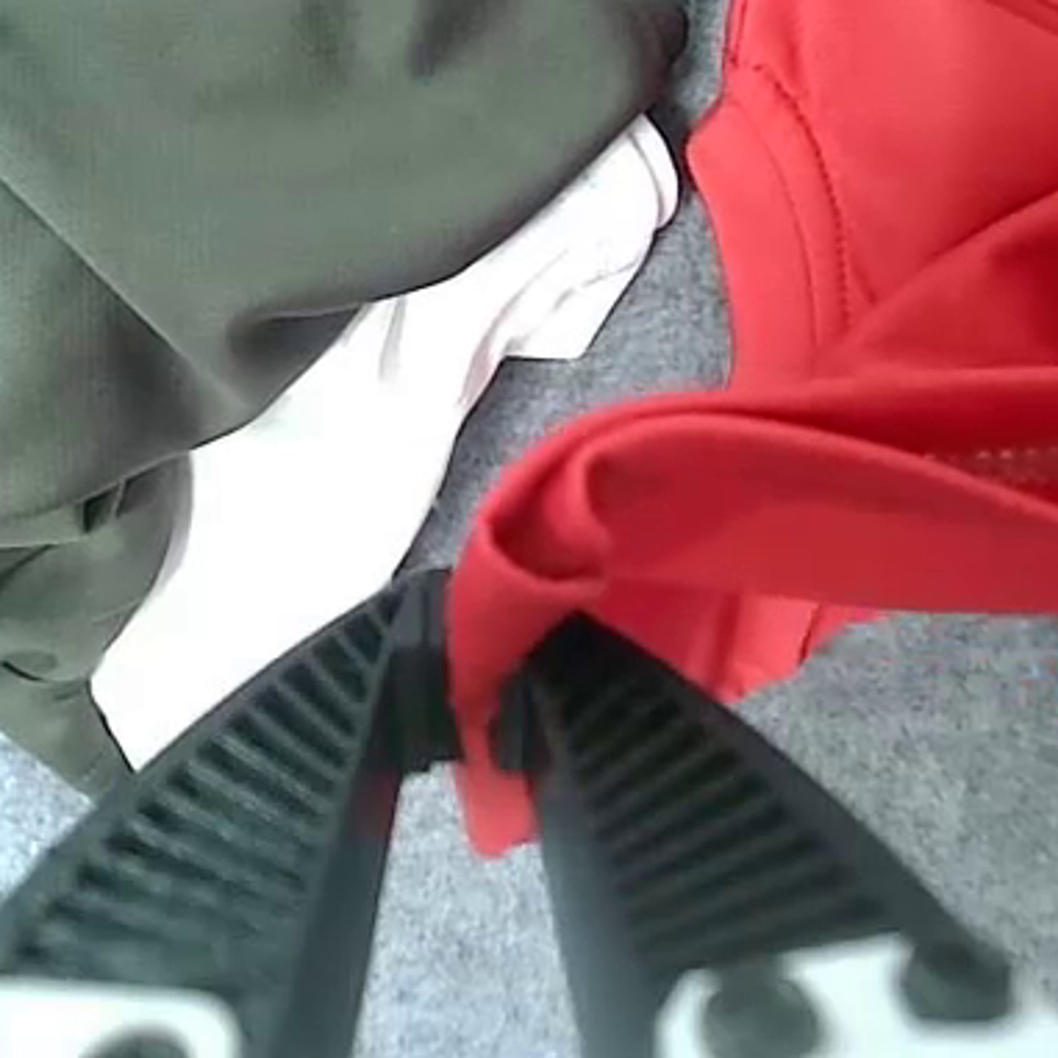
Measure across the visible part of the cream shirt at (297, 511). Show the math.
Actual size ≈ 15.2 cm
Edge pixels: (93, 683), (676, 194)
Size in the image = sqrt((676 - 93)^2 + (683 - 194)^2) = 761 px
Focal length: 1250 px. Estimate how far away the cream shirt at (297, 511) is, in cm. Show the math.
Distance from the camera = focal length * actual size / size in the image = 1250 * 15.2 / 761 = 25.0 cm
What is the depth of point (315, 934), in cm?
8.6
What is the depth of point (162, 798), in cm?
9.5
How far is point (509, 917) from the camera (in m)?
0.27
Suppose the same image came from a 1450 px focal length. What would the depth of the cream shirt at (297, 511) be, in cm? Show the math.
Distance from the camera = focal length * actual size / size in the image = 1450 * 15.2 / 761 = 29.0 cm
